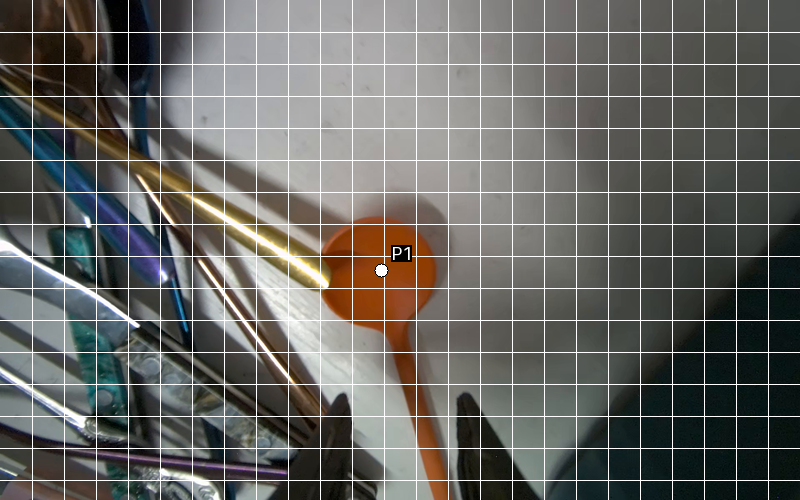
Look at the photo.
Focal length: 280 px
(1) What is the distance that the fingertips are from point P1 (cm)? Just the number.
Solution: 4.4
